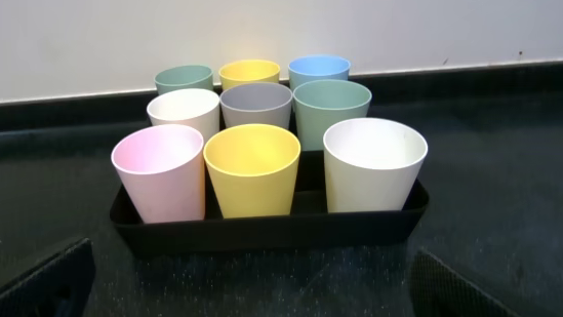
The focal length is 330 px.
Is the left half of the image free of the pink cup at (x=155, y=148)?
no
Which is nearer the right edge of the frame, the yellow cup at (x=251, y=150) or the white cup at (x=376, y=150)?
the white cup
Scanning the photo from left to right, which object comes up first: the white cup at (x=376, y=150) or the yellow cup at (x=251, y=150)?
the yellow cup
